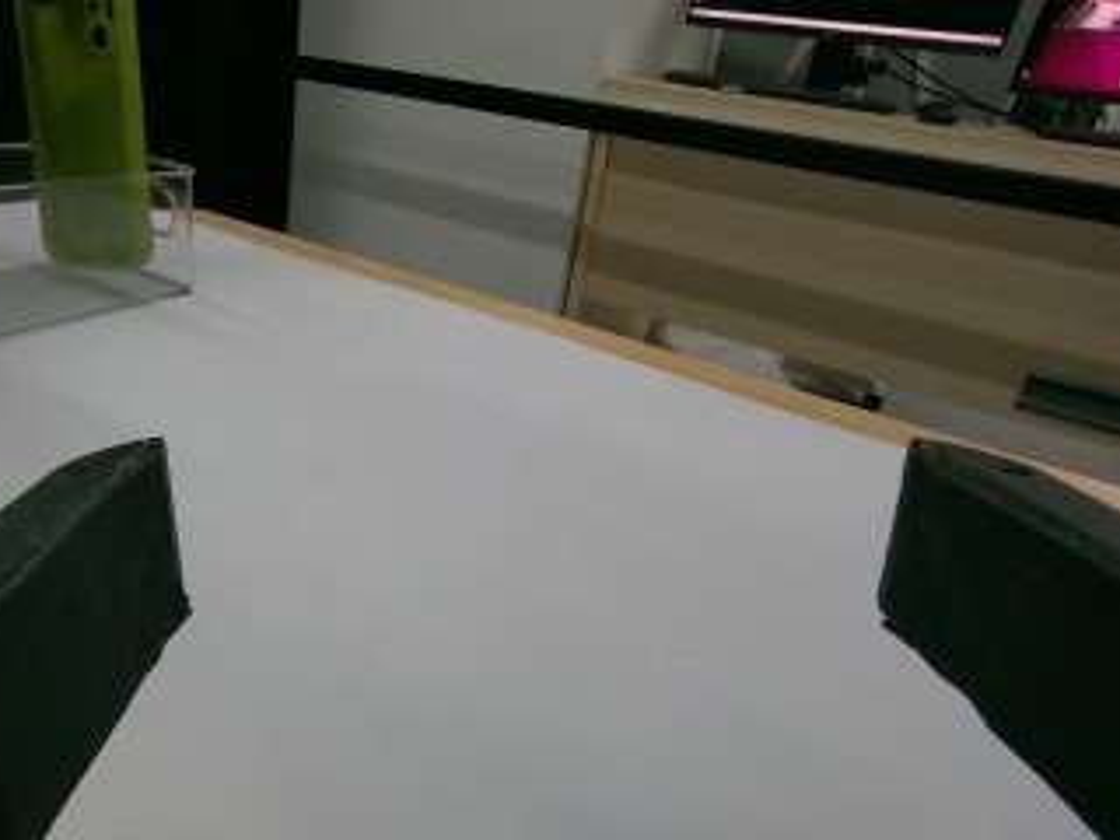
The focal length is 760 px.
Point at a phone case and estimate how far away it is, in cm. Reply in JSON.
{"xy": [78, 131], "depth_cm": 43.8}
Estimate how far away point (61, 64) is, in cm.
42.3
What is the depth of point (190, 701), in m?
0.195
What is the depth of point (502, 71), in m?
1.477
